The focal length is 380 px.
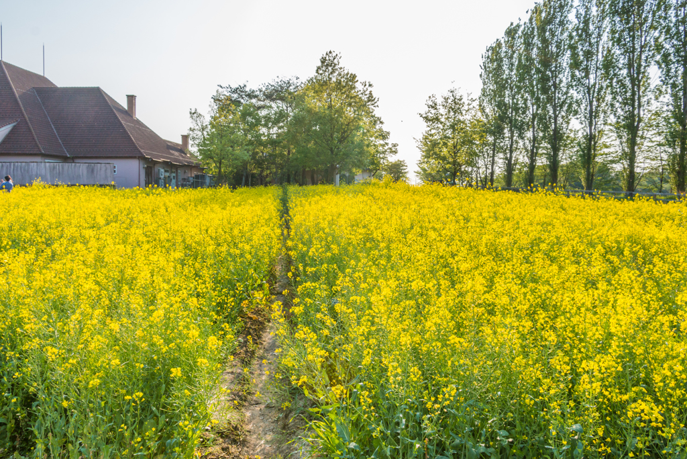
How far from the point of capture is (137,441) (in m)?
2.80

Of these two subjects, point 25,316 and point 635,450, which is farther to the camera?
point 25,316

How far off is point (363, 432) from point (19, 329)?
316cm

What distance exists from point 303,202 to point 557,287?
11449 mm

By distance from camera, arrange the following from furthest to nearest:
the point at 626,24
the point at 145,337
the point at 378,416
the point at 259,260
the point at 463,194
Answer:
the point at 626,24
the point at 463,194
the point at 259,260
the point at 145,337
the point at 378,416

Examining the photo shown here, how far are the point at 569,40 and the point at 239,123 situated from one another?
28.1 m

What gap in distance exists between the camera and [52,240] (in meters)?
7.61

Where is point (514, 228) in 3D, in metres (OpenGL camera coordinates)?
(3.81, 0.01, -8.48)

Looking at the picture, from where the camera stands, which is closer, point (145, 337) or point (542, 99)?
point (145, 337)

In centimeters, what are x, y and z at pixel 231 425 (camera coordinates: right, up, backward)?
(-100, -175, -342)

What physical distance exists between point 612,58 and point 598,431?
98.4 feet

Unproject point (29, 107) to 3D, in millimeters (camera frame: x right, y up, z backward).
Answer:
(-23449, 9079, -28562)

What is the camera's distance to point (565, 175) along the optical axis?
52438mm

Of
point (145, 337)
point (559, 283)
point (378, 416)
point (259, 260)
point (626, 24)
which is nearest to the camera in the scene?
point (378, 416)

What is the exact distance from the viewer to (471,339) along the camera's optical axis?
313 cm

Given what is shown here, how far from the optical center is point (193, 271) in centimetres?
549

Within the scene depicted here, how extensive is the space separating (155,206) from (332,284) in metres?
9.06

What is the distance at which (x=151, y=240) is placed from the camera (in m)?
7.43

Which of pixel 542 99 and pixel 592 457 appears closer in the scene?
pixel 592 457

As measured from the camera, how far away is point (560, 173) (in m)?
52.9

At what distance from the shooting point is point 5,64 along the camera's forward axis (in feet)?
98.5

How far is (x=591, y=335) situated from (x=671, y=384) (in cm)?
57

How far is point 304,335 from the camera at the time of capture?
145 inches
